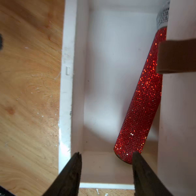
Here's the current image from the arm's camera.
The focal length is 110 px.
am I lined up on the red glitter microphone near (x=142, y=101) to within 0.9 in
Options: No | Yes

No

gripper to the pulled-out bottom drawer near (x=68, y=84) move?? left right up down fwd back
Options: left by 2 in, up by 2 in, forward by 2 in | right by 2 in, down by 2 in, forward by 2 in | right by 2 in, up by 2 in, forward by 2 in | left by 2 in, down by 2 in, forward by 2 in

left by 2 in, up by 2 in, forward by 2 in

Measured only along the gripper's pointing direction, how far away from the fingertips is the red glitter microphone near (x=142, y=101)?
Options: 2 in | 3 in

3 in

